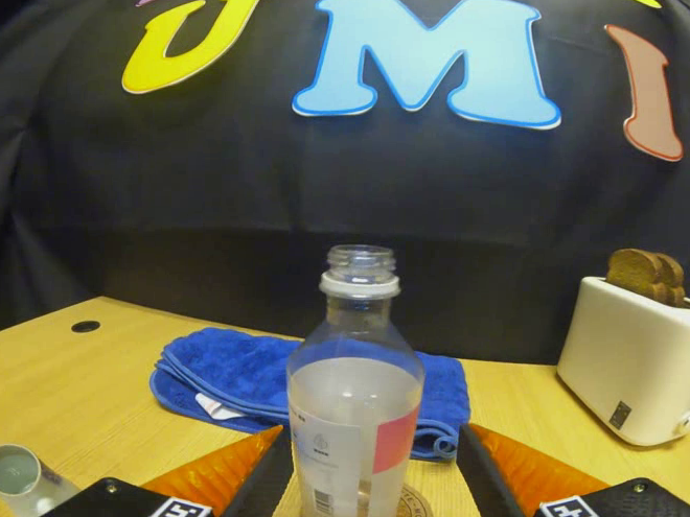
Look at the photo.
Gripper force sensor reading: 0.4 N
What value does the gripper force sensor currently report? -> The gripper force sensor reports 0.4 N.
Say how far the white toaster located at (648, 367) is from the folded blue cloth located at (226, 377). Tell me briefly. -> I'd say 431 mm.
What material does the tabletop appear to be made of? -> Wood or wood-effect laminate
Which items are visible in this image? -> The image shows a clear bottle, a folded blue cloth, a white toaster with bread, a cup-like container, gripper fingers, and colourful letters on a dark backdrop.
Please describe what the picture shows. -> A gripper is positioned around an open clear bottle on a wooden table, with a blue cloth behind it, a toaster holding bread to the right, and large colourful letters on a black backdrop.
